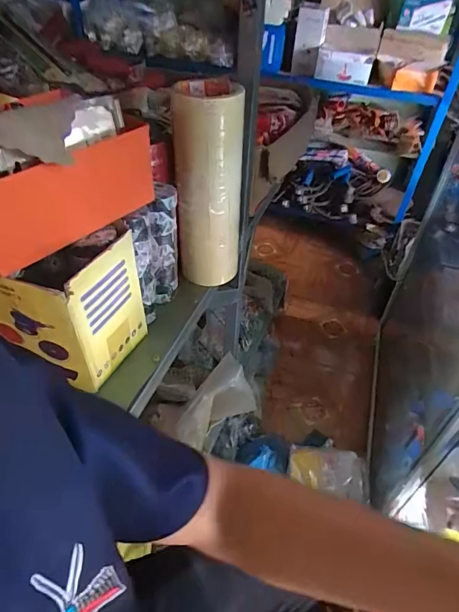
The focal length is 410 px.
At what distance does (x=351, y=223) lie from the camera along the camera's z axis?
6.316 ft

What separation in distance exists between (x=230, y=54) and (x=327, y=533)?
1874mm

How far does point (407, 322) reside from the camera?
1.750 metres

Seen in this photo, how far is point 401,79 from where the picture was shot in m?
1.632

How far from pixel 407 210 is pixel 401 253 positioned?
0.278 m

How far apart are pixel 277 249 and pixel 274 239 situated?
2.12 inches

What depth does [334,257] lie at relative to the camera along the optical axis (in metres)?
1.958

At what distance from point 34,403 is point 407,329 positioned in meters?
1.766

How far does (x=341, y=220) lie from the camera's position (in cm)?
194.7

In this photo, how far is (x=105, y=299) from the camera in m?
0.476

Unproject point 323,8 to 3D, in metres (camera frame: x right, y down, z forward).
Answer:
(0.404, -1.281, 1.766)

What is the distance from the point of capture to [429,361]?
169.4 centimetres

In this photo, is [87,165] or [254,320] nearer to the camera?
[87,165]

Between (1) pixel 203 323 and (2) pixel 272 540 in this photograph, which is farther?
(1) pixel 203 323

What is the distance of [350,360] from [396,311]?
287 mm

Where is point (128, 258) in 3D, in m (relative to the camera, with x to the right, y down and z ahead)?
(-0.122, -0.058, 0.498)

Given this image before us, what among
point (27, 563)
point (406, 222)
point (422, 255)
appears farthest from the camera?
point (406, 222)

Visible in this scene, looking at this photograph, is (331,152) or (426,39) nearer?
(426,39)

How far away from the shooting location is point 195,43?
1700 mm

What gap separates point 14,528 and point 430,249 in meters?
1.619

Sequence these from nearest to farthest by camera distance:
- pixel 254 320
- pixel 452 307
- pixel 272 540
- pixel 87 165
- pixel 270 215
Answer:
pixel 272 540 → pixel 87 165 → pixel 452 307 → pixel 254 320 → pixel 270 215

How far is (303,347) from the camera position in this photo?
1.762 meters

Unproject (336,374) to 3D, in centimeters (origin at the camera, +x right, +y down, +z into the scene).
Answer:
(46.0, 29.3, 176.2)
